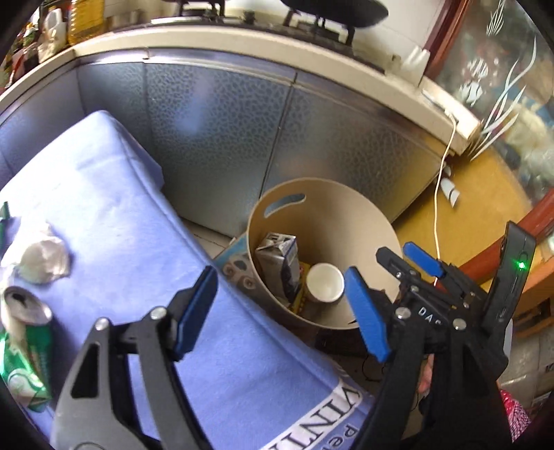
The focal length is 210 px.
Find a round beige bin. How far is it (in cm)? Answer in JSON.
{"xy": [337, 227], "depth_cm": 36.1}
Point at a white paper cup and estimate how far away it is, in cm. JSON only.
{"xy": [324, 278], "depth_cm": 36.5}
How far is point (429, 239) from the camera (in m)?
0.403
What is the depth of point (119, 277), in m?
0.127
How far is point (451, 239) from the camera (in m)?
0.334
